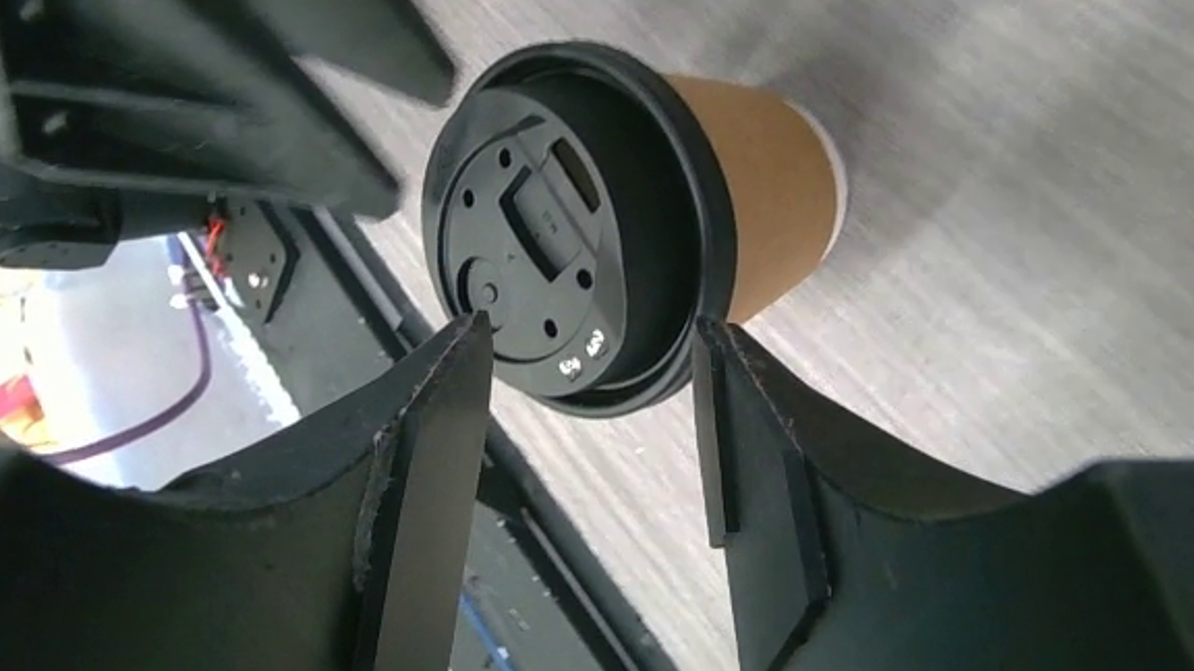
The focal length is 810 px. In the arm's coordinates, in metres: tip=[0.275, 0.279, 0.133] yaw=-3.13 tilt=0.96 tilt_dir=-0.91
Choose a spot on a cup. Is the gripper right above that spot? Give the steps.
Cup: at (612, 199)
Spot straight below the gripper: (663, 315)
Error right in the picture ~ -0.006 m
Error up in the picture ~ 0.024 m
Picture right, in the arm's axes = (cos(yaw), sin(yaw)) = (cos(-3.13), sin(-3.13)) = (-1.000, -0.012)
Picture up, in the arm's axes = (-sin(yaw), cos(yaw)) = (0.012, -1.000)
Move = error right * picture right + error up * picture up = -0.006 * (-1.000, -0.012) + 0.024 * (0.012, -1.000) = (0.006, -0.024) m
Goal = tip + move = (0.275, 0.279) + (0.006, -0.024) = (0.281, 0.255) m
Length of the move = sqrt(0.006**2 + (-0.024)**2) = 0.025 m
Lined up (within 0.02 m)? 0.025 >= 0.02, so no
